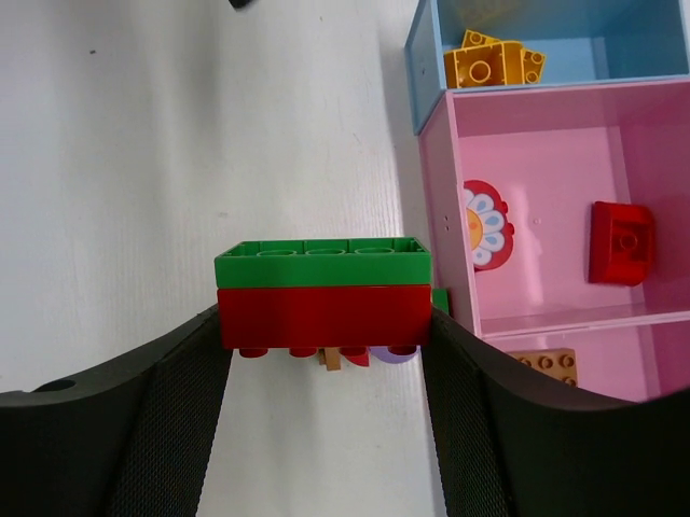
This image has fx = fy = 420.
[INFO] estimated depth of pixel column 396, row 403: 312 mm.
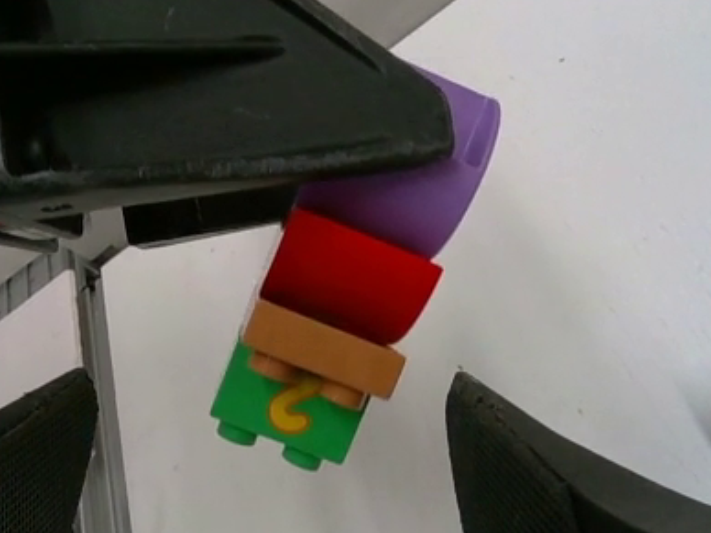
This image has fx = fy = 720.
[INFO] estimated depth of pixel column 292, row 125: 128 mm.
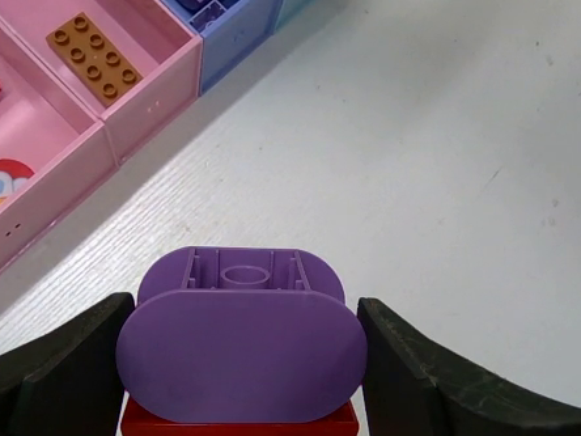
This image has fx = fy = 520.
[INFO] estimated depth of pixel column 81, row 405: 102 mm.
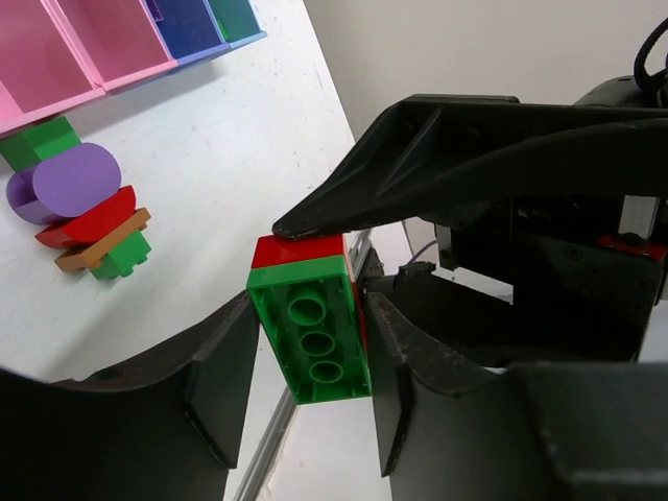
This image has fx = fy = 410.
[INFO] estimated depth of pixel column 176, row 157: 385 mm.
